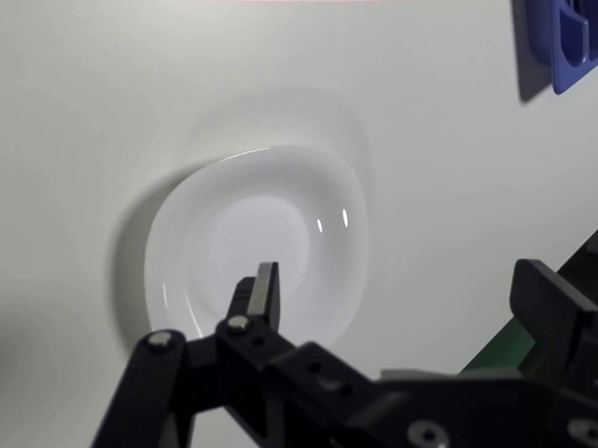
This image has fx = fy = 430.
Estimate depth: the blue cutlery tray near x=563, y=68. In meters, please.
The depth is 0.522 meters.
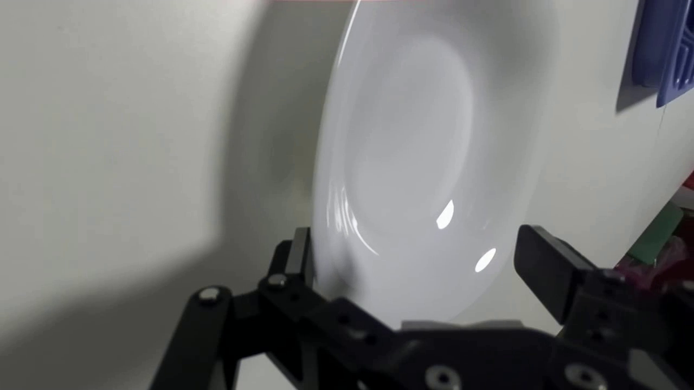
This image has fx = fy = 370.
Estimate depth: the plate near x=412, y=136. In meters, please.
The depth is 0.220 meters.
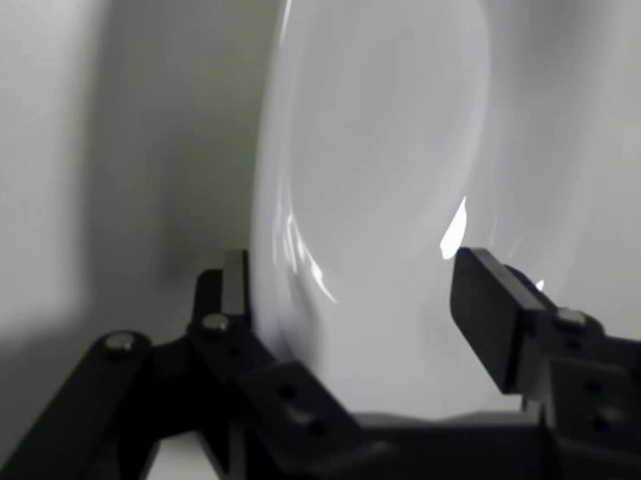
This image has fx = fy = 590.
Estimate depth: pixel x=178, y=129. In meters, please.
The depth is 0.146 meters.
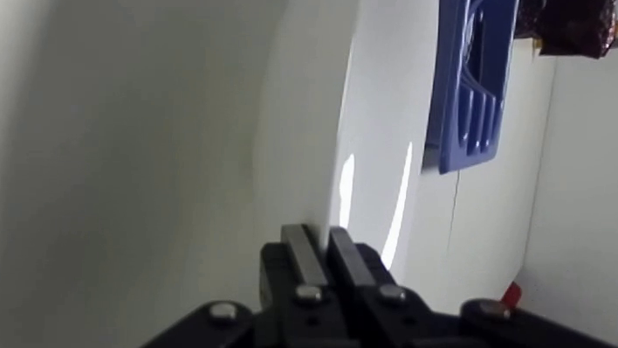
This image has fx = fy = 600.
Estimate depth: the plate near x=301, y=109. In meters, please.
The depth is 0.190 meters.
